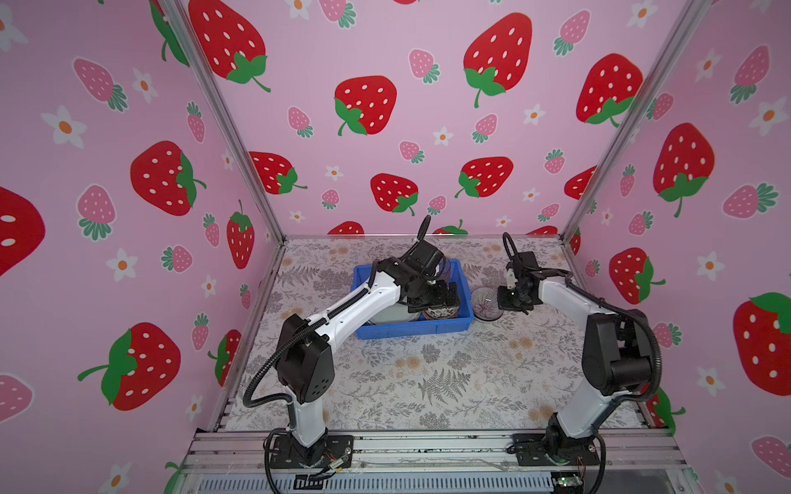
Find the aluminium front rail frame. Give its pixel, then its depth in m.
(213, 462), 0.745 m
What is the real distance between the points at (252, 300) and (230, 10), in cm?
82.7
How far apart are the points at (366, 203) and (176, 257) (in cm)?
62.9
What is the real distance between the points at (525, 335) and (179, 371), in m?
0.961
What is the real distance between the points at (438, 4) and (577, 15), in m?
0.336
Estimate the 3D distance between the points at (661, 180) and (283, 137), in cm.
109.3
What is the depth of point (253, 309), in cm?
107.5
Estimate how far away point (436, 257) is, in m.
0.680
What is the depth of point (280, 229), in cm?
123.6
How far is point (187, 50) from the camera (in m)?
0.743
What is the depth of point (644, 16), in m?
0.723
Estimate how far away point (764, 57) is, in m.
0.570
